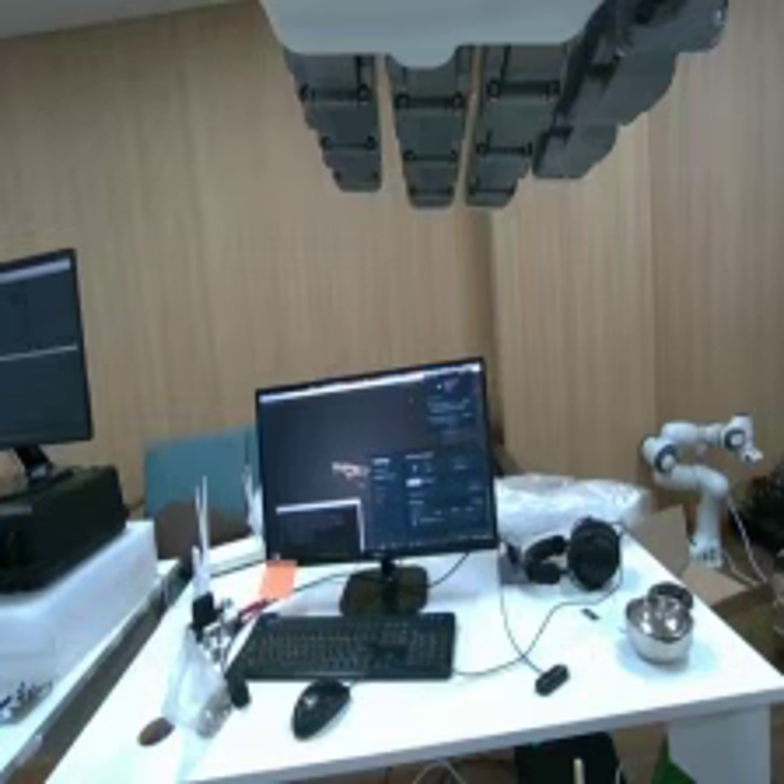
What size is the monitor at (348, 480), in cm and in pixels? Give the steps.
Actual size: about 53.9 cm
Edge pixels: (265, 488), (492, 467)
Size in pixels = sqrt((492 - 265)^2 + (488 - 467)^2) = 228 px
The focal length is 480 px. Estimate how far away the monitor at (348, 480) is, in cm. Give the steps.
Distance = focal length * actual size / size in pixels = 480 * 53.9 / 228 = 113.5 cm
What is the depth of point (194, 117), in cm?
286.7
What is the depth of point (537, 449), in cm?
269.8
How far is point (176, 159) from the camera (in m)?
2.891
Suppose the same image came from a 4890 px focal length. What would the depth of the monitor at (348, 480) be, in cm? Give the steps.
Distance = focal length * actual size / size in pixels = 4890 * 53.9 / 228 = 1156.0 cm
